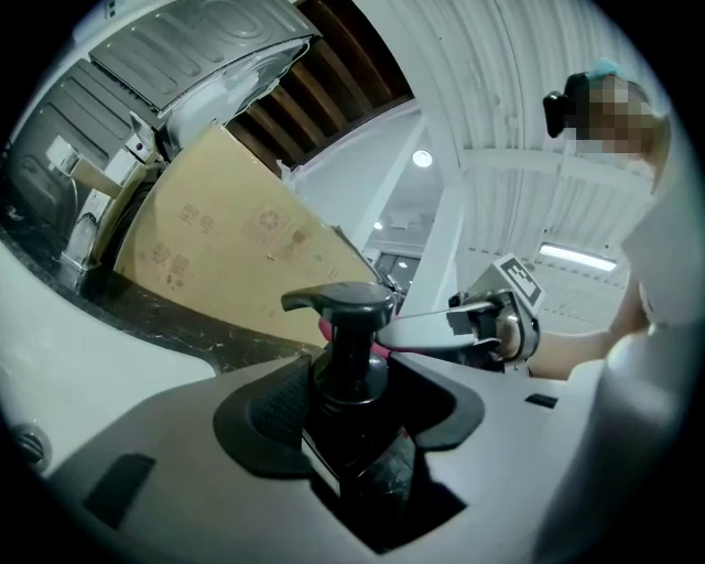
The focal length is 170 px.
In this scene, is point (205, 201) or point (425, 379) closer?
point (425, 379)

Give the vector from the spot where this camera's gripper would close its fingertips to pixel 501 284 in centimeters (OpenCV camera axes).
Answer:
(13.6, -4.6, 1.6)

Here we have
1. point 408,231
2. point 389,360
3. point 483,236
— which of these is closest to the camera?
point 389,360

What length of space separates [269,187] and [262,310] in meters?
0.223

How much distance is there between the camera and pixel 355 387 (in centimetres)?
9.5

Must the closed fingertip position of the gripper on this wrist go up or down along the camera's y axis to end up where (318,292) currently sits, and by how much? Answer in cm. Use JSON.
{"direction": "up", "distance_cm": 4.4}

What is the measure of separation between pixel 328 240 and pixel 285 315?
0.603 ft

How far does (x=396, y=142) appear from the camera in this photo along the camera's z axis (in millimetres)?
973

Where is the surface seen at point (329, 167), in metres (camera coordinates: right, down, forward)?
(-0.186, -1.011, 1.382)

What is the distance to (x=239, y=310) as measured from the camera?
10.57 inches

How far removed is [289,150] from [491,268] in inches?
76.66

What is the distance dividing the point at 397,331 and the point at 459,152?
1.935 m

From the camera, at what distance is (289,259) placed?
0.986 feet

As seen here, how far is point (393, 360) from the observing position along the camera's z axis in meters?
0.098

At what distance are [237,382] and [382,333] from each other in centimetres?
10.1

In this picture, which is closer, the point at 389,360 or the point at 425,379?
the point at 425,379

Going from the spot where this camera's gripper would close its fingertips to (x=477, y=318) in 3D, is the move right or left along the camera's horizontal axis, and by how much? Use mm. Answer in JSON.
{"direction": "right", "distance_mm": 101}

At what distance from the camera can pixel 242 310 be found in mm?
273

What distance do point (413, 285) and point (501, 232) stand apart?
2.036 meters

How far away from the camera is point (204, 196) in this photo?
0.184 m

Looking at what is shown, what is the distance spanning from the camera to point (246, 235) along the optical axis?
0.240m

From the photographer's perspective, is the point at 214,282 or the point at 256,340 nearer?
the point at 214,282

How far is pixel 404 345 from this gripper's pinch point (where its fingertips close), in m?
0.033

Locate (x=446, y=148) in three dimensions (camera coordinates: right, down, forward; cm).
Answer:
(91.4, -121.7, 120.8)

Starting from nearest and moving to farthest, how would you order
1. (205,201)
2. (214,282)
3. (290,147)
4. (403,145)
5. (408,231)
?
(205,201) → (214,282) → (403,145) → (290,147) → (408,231)

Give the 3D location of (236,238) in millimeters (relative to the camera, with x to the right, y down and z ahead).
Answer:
(-181, -61, 232)

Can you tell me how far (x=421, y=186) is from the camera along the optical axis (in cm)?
255.8
